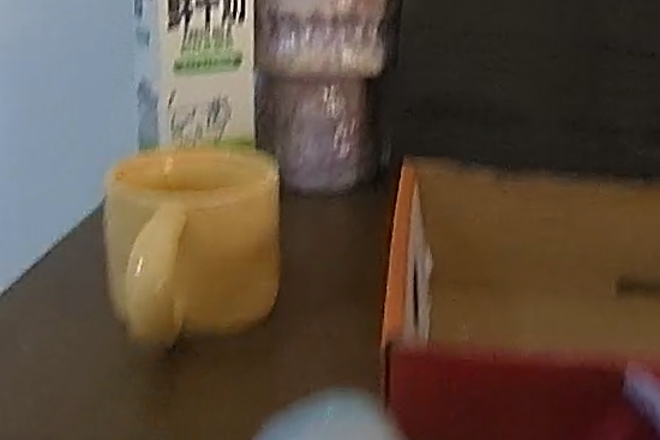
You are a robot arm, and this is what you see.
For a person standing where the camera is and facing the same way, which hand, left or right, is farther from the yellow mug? right
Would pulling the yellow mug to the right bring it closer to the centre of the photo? yes
